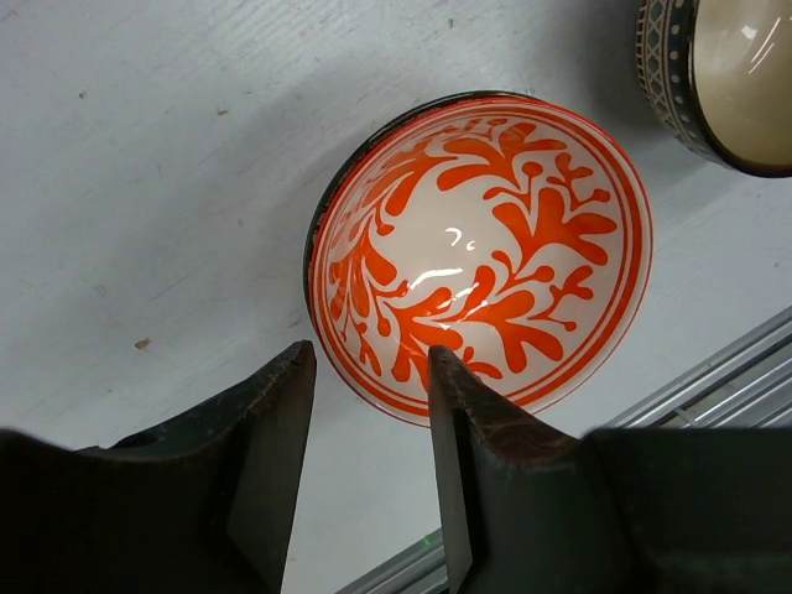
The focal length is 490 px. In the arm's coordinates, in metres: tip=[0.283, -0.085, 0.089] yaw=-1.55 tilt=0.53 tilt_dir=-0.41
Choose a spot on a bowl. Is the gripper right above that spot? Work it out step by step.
Bowl: at (483, 229)
Going straight down, the gripper lands at: (353, 318)
Error right in the image ≈ 0.057 m
Error up in the image ≈ 0.023 m
Image right, in the arm's axes = (cos(yaw), sin(yaw)) = (cos(-1.55), sin(-1.55)) = (0.021, -1.000)
Image up, in the arm's axes = (-sin(yaw), cos(yaw)) = (1.000, 0.021)
Move = error right × image right + error up × image up = 0.057 × (0.021, -1.000) + 0.023 × (1.000, 0.021) = (0.024, -0.057) m
Target = tip + move = (0.283, -0.085) + (0.024, -0.057) = (0.307, -0.142) m
Distance to move = √(0.024² + (-0.057)²) = 0.062 m
Lined up (within 0.02 m)? 0.062 ≥ 0.02, so no
